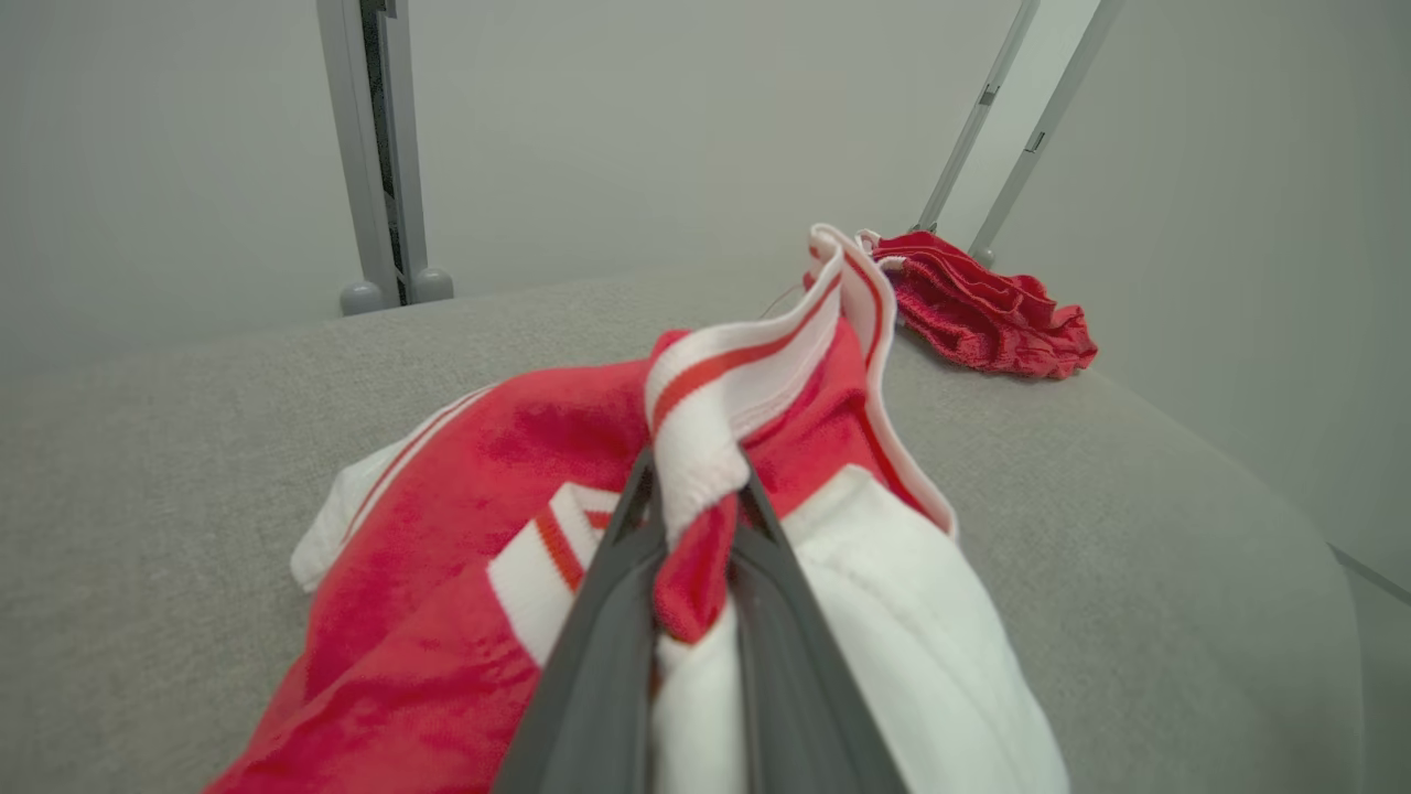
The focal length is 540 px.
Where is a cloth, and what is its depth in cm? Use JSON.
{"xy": [987, 318], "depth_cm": 34.8}
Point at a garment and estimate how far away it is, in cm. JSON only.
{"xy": [423, 536], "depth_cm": 11.5}
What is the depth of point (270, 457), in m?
0.19
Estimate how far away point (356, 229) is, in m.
0.49
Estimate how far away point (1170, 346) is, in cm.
64.1
